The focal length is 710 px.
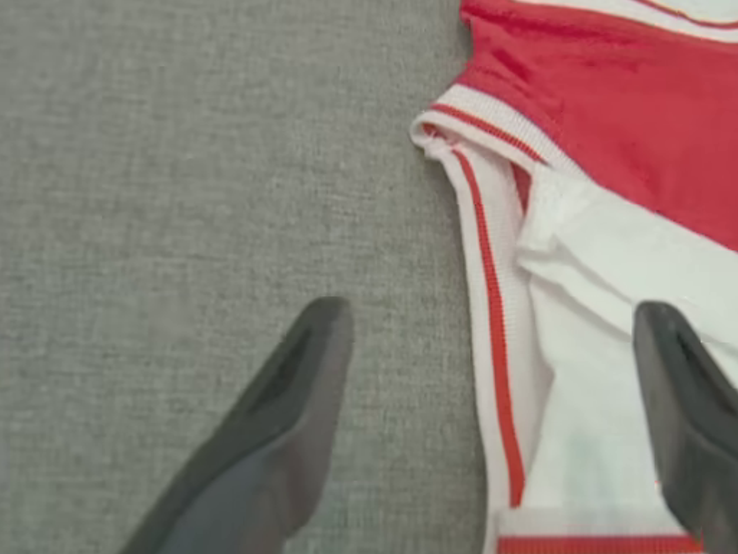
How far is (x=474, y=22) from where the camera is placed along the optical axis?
20.4 cm

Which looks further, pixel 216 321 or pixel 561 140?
pixel 561 140

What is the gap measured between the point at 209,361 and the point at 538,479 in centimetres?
7.3

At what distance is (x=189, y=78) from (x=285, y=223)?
52 millimetres

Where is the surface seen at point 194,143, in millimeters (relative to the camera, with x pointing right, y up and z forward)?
(-42, 34, 182)

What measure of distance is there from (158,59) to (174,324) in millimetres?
79

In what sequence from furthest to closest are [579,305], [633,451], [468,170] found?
[468,170] > [579,305] > [633,451]

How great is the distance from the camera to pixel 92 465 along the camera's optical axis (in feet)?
0.47

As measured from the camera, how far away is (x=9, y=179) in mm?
173

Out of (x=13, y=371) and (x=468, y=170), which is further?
(x=468, y=170)

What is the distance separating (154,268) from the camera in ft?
0.54

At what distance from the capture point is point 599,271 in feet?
0.52

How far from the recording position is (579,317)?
6.20 inches

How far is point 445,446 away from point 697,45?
15.7 centimetres

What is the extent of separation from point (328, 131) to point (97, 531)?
10.8 centimetres

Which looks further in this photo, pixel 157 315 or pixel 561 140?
pixel 561 140

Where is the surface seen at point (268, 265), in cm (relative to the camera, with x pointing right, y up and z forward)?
(-2.2, 0.3, 16.7)

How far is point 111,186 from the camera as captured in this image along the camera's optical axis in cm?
17.4

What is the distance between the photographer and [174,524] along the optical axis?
70 mm

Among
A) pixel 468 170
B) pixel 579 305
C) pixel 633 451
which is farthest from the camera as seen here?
pixel 468 170

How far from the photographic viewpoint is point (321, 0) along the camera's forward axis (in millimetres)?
214

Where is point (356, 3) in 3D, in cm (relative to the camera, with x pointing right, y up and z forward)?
(-0.3, 8.4, 21.5)

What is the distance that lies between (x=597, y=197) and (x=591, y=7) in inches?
3.05
